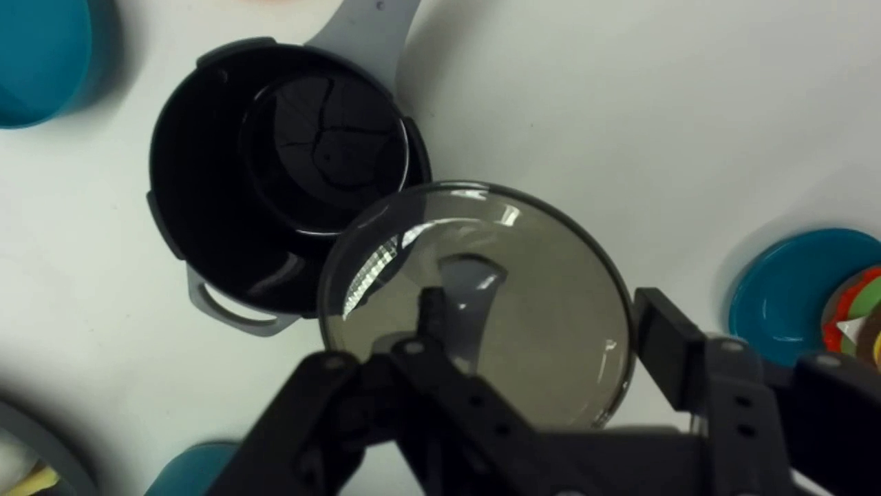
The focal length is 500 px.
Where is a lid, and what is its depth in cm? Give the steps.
Pixel: (466, 238)
Endpoints: (340, 238), (632, 348)
Span in the image = √((632 − 340)² + (348 − 238)²) = 312 px
Physical span ≈ 10.2 cm
Distance from the camera = focal length × physical span / span in the image = 500 × 10.2 / 312 = 16.3 cm
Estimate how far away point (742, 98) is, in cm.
27.0
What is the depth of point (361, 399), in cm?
11.4
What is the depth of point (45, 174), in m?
0.299
